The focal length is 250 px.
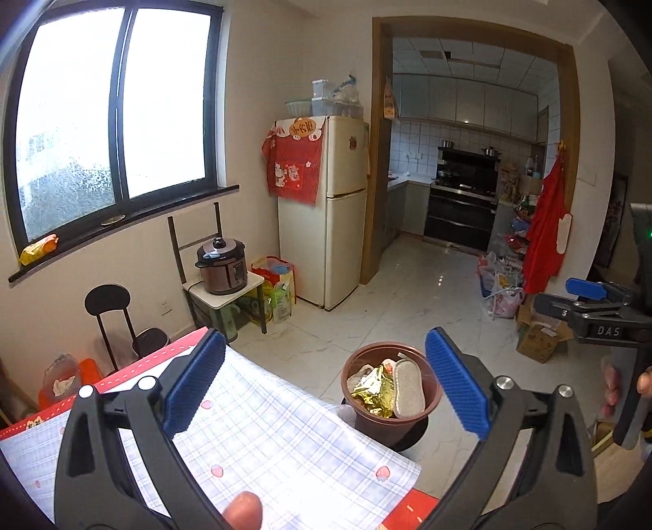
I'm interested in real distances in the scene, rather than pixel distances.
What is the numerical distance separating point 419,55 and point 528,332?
9.357ft

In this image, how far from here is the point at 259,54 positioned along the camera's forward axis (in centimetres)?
129.6

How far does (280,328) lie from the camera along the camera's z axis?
5.576 feet

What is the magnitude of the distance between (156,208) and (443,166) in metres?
3.378

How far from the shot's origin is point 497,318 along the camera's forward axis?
176.8 cm

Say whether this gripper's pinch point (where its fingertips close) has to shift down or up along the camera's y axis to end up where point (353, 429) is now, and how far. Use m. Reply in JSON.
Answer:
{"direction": "down", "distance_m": 0.265}

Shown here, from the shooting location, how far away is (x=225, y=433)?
0.375 metres

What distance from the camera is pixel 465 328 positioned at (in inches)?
66.48

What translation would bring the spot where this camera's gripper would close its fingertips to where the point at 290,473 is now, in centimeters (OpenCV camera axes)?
(-6.2, 33.1, 18.5)

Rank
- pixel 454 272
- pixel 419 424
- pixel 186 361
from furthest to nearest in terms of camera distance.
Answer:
pixel 454 272 → pixel 419 424 → pixel 186 361

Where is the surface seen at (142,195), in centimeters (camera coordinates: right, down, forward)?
(-105.4, -38.2, 112.3)

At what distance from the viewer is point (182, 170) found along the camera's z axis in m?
1.349

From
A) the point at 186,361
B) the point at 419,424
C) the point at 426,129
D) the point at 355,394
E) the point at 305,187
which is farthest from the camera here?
the point at 426,129

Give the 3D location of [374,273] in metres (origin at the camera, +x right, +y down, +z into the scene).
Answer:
(0.461, 0.116, 2.388)

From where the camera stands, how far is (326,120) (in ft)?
4.268

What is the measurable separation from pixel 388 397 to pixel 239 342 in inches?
50.32

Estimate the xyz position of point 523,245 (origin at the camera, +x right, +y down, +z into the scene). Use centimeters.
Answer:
(205.9, -17.1, 202.4)

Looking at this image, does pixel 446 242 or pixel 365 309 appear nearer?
pixel 365 309

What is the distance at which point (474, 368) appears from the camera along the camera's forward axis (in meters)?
0.079

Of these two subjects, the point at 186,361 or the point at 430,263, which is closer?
the point at 186,361

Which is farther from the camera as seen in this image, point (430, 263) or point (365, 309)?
point (430, 263)

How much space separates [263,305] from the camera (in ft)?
5.128

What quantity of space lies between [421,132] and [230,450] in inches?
153.00

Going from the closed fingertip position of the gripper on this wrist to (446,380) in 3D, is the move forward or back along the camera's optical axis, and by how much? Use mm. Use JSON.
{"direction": "back", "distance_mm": 39}

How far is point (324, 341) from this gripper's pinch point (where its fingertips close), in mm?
1562

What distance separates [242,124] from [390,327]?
69.31 inches

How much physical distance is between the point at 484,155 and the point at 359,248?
236.8cm
